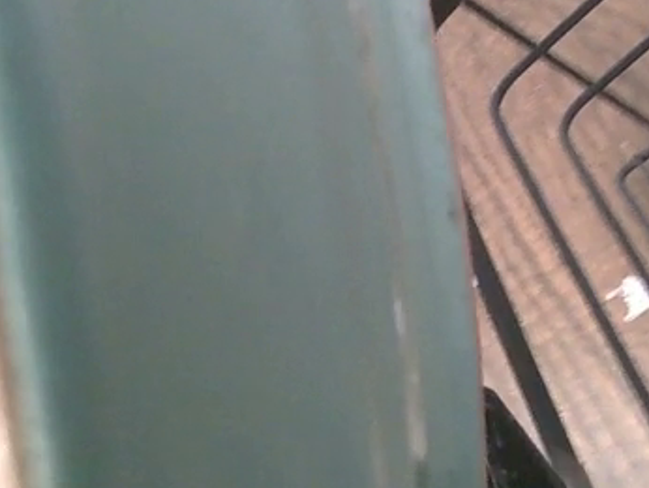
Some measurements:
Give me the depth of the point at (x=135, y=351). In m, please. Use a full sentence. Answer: Along the camera's viewing axis, the point at (x=135, y=351) is 0.064 metres out.
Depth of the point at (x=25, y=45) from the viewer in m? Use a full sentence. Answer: Seen from the camera, the point at (x=25, y=45) lies at a depth of 0.063 metres.
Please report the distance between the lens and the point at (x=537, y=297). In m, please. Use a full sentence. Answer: The camera sees the point at (x=537, y=297) at a depth of 0.291 metres.
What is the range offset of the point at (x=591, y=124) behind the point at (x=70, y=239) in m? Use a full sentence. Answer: From the camera, the point at (x=591, y=124) is more distant than the point at (x=70, y=239) by 0.226 metres.
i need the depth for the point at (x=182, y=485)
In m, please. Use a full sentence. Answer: From the viewpoint of this photo, the point at (x=182, y=485) is 0.064 metres away.
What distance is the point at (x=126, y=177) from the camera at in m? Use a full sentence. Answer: The depth of the point at (x=126, y=177) is 0.064 metres.
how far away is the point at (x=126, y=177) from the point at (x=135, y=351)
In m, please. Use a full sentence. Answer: The 3D distance between the point at (x=135, y=351) and the point at (x=126, y=177) comes to 0.015 metres.
